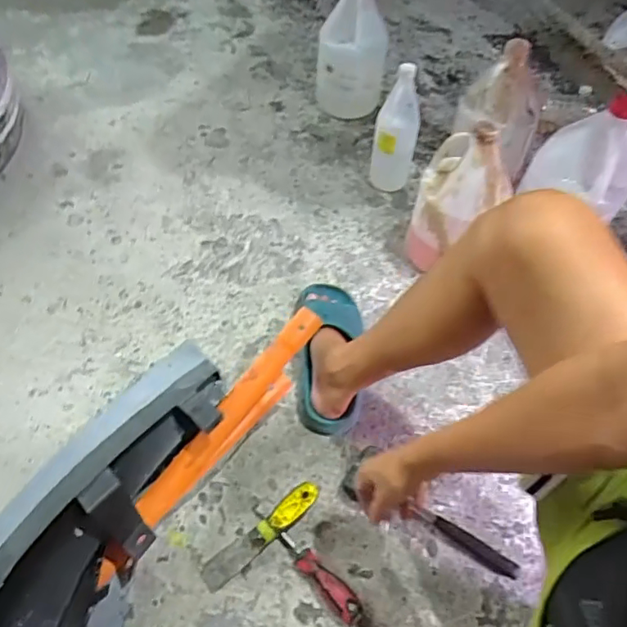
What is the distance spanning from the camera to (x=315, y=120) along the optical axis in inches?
50.33

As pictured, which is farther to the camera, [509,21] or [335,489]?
[509,21]

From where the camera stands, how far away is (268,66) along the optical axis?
1.404 metres

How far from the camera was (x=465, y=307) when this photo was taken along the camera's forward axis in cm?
56.9

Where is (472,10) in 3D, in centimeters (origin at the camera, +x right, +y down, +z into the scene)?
(48.6, -92.5, 161.7)

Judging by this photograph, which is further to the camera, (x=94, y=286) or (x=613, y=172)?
(x=94, y=286)

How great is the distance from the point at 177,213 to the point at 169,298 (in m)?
0.218

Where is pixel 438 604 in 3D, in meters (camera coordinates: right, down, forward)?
(0.165, 0.385, 0.702)

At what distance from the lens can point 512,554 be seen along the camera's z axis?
0.740m

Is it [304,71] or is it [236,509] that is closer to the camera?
[236,509]

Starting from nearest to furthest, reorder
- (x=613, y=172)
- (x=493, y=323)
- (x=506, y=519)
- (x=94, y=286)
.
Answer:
(x=493, y=323) < (x=506, y=519) < (x=613, y=172) < (x=94, y=286)

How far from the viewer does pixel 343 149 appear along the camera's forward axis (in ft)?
3.991

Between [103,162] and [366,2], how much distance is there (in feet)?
2.176

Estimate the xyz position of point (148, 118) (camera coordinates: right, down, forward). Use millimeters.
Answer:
(-388, -459, 1247)

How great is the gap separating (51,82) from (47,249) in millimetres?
561

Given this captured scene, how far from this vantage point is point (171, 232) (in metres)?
1.062

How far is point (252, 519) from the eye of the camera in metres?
0.748

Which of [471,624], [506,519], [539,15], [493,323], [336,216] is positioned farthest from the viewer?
[539,15]

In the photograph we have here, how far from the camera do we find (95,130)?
120.0cm

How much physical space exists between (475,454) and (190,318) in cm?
61.4

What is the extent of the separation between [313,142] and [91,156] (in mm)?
496

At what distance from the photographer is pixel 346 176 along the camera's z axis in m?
1.166

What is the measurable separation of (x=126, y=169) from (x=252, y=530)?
31.90 inches
